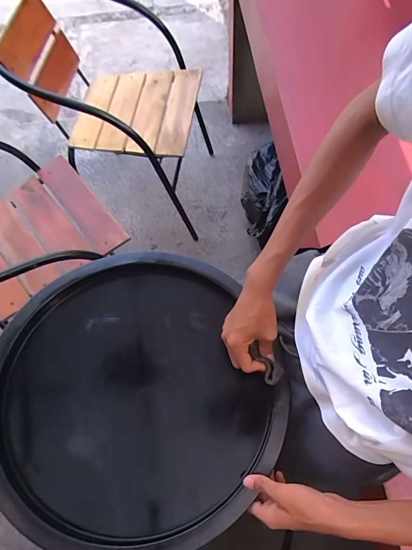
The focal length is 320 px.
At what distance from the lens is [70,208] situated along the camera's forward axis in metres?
1.104

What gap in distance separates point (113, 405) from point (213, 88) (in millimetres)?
2214

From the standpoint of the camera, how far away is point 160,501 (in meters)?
0.447

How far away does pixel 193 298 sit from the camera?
567 millimetres

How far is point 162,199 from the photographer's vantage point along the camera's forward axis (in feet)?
5.328

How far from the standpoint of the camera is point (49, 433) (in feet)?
1.553

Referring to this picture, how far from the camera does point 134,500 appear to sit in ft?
1.455

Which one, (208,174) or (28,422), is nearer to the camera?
(28,422)

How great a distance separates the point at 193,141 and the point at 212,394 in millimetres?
1545

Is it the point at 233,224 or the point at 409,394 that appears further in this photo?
the point at 233,224

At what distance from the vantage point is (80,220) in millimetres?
1088

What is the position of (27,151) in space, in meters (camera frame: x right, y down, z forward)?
(-0.877, -0.596, 1.816)

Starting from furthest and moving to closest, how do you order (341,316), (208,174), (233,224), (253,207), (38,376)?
(208,174), (233,224), (253,207), (38,376), (341,316)

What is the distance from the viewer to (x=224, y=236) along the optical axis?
1509 millimetres

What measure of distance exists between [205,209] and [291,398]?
1234 millimetres

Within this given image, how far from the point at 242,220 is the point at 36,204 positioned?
2.674 feet

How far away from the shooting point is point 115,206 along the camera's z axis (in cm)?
165.1

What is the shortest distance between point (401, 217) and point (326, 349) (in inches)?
6.93

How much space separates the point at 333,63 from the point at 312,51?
114 mm

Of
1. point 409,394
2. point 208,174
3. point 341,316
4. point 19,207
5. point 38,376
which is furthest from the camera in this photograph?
point 208,174

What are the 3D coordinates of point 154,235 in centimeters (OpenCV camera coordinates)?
(-22.5, -16.5, 155.2)

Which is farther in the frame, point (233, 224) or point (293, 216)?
point (233, 224)

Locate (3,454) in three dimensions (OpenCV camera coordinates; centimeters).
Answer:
(-28.4, 25.6, 45.4)
